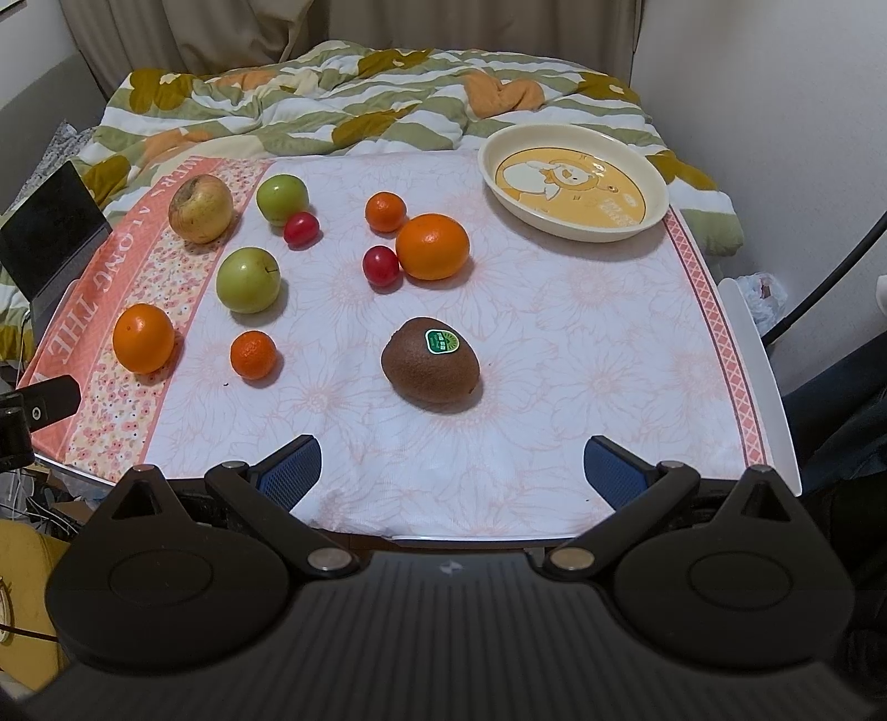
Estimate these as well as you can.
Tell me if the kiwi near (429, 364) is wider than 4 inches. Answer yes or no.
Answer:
no
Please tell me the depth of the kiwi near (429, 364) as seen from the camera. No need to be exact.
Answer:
25 centimeters
